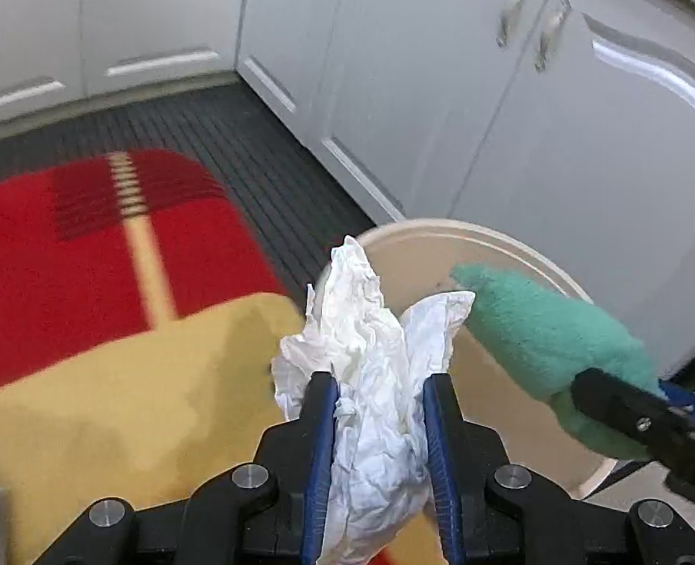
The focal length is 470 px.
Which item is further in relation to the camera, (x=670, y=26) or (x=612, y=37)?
(x=612, y=37)

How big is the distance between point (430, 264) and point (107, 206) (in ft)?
0.935

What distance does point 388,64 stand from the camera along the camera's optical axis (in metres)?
0.794

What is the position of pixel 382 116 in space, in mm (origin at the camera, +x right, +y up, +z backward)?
(64, 314, -858)

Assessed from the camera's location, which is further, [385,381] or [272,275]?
[272,275]

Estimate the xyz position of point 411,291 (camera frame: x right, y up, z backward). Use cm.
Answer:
(6.1, -0.9, -45.2)

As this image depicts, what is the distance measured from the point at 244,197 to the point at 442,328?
95.9 cm

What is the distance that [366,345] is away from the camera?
4.89 inches

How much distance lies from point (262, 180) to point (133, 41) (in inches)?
21.93

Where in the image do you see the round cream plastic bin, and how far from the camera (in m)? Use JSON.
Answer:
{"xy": [507, 242], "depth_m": 0.419}

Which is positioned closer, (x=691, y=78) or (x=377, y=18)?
(x=691, y=78)

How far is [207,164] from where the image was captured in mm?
1095

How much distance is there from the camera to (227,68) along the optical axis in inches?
50.91

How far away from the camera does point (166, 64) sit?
1.172 m

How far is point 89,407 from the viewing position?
0.588 ft

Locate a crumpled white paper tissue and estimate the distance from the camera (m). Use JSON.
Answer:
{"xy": [374, 388], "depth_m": 0.117}

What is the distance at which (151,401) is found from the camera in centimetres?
18.9

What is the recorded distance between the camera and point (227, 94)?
130.0 centimetres

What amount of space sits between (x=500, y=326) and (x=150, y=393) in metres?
0.151
